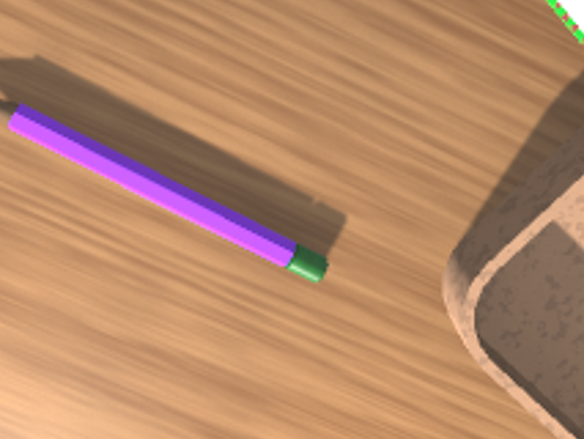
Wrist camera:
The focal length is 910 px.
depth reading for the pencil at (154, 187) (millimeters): 235
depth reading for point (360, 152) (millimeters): 243
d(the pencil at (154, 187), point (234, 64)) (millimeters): 38
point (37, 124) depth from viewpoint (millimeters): 227
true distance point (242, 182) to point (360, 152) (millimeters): 33
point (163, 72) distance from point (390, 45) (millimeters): 59
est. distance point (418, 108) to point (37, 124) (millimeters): 99
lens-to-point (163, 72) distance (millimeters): 232
